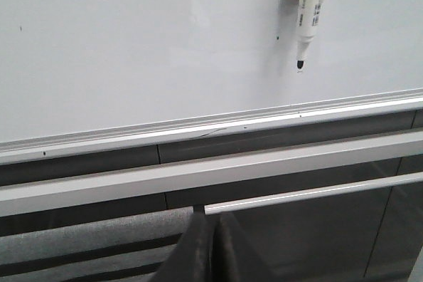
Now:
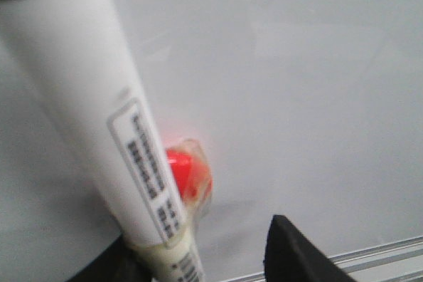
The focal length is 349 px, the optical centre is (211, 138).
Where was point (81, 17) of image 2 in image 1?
out of view
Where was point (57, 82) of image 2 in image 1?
out of view
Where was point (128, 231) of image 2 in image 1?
on the gripper
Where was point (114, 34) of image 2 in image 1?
out of view
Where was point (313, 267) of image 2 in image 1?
on the gripper
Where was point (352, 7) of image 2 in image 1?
out of view
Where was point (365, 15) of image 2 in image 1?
out of view
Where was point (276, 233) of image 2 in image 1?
on the gripper
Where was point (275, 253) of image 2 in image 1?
on the gripper
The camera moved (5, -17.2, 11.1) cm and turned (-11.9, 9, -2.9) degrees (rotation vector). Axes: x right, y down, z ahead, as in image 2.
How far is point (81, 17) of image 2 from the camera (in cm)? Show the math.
Match in image 1: out of view, so can't triangulate
Depth ≈ 5.7 cm
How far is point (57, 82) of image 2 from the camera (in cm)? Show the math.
Match in image 1: out of view, so can't triangulate
Depth ≈ 6.1 cm
